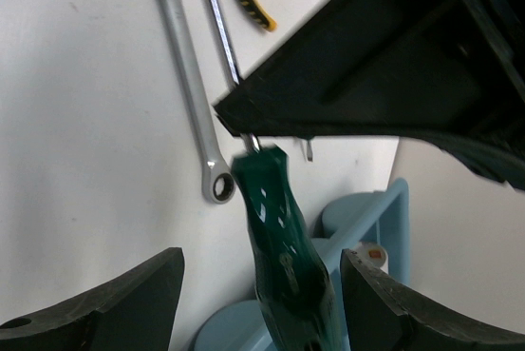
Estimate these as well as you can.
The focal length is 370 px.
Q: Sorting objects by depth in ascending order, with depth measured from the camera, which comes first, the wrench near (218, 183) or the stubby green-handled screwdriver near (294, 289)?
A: The stubby green-handled screwdriver
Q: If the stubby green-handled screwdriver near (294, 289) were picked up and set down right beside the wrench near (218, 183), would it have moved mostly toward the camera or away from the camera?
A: Away from the camera
